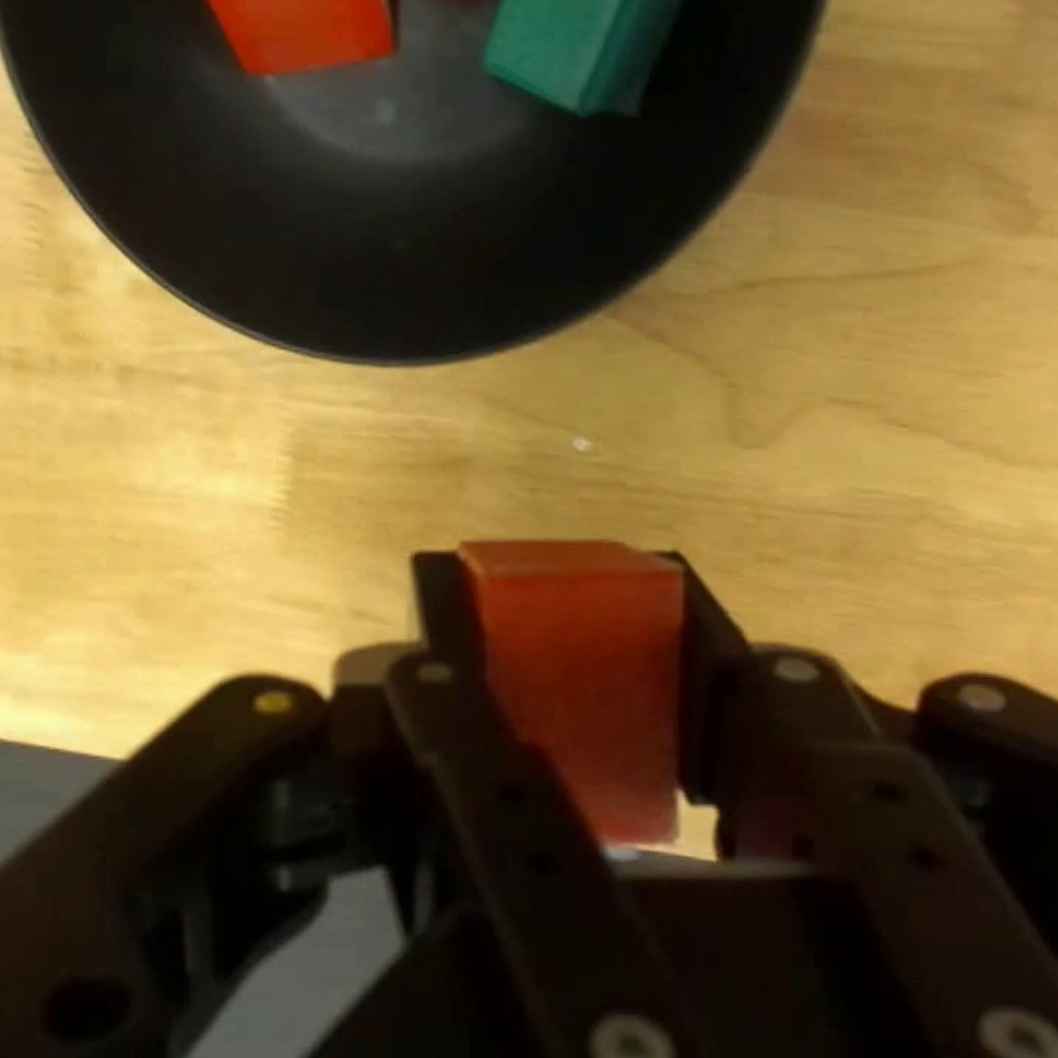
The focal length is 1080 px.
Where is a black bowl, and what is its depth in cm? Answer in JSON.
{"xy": [381, 266], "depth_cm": 28.1}
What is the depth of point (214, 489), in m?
0.341
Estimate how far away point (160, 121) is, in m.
0.269
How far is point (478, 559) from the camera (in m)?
0.154
